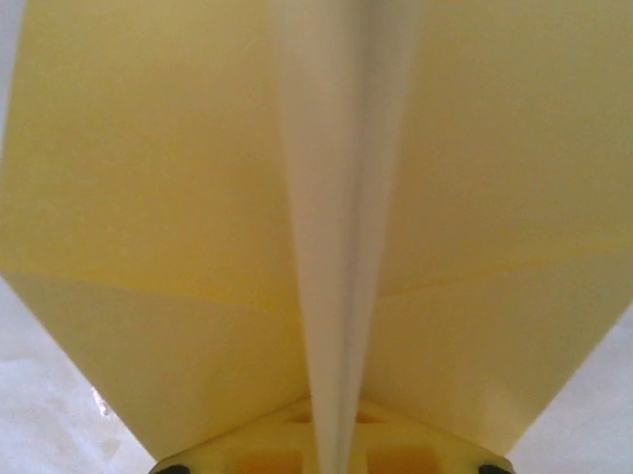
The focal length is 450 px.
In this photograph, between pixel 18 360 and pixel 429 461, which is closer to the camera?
pixel 429 461

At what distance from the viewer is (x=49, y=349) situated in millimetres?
92

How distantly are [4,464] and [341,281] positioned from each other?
0.091 meters

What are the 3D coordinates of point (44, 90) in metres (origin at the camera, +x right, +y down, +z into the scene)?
(-0.047, -0.026, 0.079)

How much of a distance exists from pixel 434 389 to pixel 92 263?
0.221 feet

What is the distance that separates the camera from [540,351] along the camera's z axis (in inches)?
3.35

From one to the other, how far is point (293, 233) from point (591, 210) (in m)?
0.054

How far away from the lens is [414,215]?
81 millimetres

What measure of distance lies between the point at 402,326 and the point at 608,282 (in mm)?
39

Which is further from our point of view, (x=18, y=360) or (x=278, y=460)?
(x=18, y=360)

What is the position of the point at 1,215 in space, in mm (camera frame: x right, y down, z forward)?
(-57, -4, 83)

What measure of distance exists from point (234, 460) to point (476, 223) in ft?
0.186

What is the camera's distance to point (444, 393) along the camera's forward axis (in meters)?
0.085

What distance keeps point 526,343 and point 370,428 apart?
0.035 m

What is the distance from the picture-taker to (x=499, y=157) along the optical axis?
80 millimetres

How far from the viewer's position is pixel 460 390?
85 millimetres

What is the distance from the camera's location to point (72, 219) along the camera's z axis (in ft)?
0.271

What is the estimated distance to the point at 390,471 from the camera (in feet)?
0.227

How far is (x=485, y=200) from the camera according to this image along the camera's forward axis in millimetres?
81

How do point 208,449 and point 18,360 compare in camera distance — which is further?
point 18,360

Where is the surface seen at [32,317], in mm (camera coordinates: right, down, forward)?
(-56, 16, 90)
